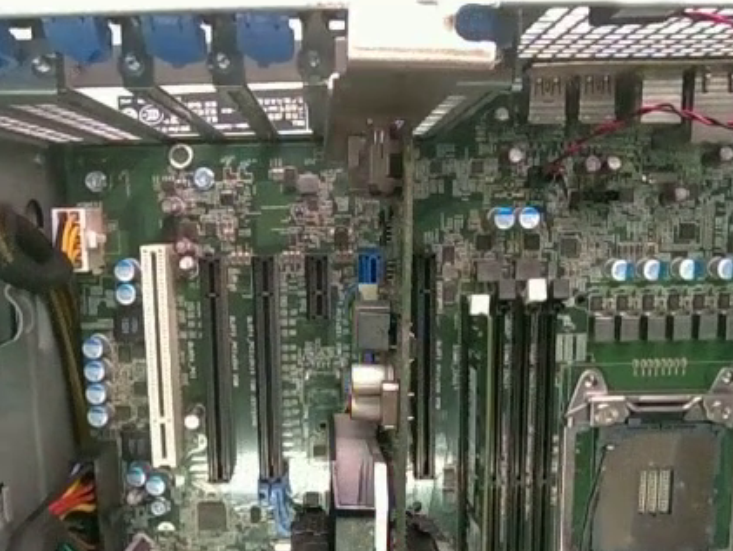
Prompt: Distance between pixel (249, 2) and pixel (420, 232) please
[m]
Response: Straight line: 0.163 m.

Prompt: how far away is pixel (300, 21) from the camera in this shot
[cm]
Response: 15.4 cm from the camera.

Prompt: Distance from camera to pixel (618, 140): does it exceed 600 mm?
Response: No.

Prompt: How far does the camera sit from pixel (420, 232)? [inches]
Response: Estimated at 10.6 in.

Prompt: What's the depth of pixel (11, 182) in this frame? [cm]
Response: Maybe 22.7 cm.

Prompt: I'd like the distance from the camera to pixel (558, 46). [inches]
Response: Roughly 8.4 in.

